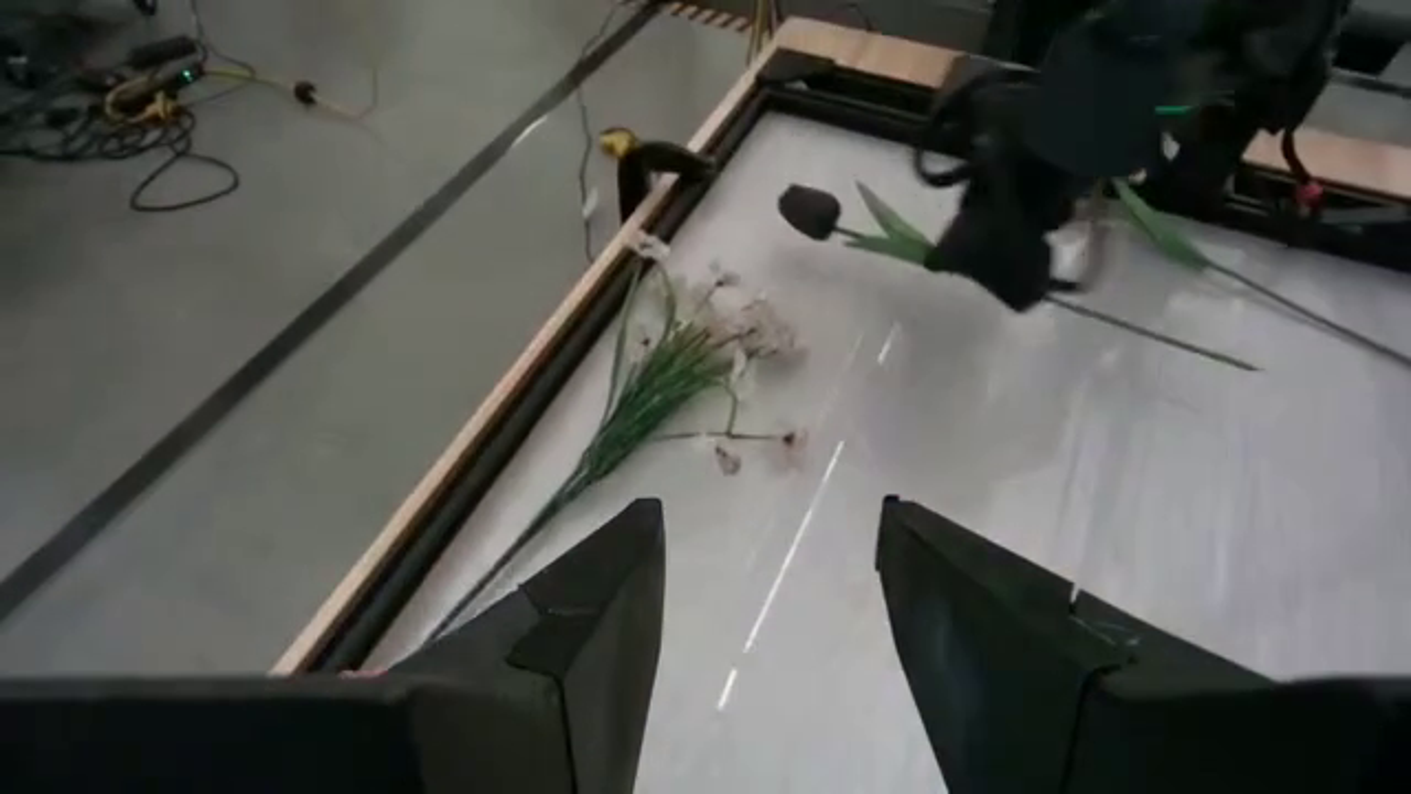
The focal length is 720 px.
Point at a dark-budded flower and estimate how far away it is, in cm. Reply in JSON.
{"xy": [810, 210], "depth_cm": 51.4}
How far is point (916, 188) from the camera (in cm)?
60.0
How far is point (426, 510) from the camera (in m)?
0.41
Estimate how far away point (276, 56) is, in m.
2.37
